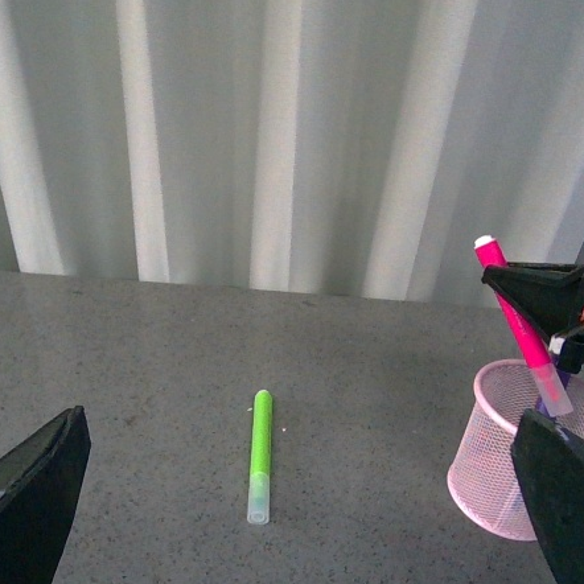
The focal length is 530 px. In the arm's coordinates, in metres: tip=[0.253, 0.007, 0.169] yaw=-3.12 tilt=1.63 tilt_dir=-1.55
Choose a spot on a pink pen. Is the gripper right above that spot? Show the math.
Pink pen: at (552, 391)
Going straight down, the gripper lands: below the image
Offset right in the image ≈ 0.193 m
Offset up in the image ≈ 0.202 m
Image right, in the arm's axes = (cos(yaw), sin(yaw)) = (cos(-3.12), sin(-3.12)) = (-1.000, -0.022)
Image up, in the arm's axes = (-sin(yaw), cos(yaw)) = (0.022, -1.000)
Move = offset right × image right + offset up × image up = 0.193 × (-1.000, -0.022) + 0.202 × (0.022, -1.000) = (-0.189, -0.206) m
Target = tip + move = (0.253, 0.007) + (-0.189, -0.206) = (0.064, -0.199) m
Distance to move = √((-0.189)² + (-0.206)²) = 0.280 m
Lined up (within 0.02 m)? 0.280 ≥ 0.02, so no
